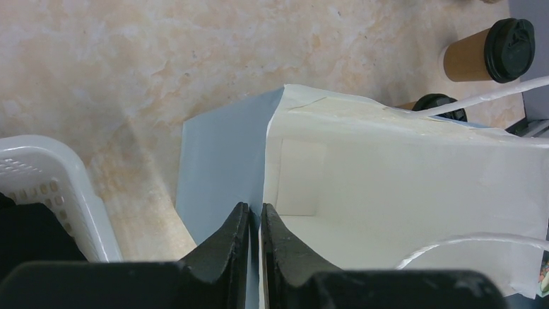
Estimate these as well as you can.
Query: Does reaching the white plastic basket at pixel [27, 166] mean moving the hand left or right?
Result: Left, judging by the image.
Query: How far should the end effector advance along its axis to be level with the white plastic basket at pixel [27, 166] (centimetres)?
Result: Still 10 centimetres.
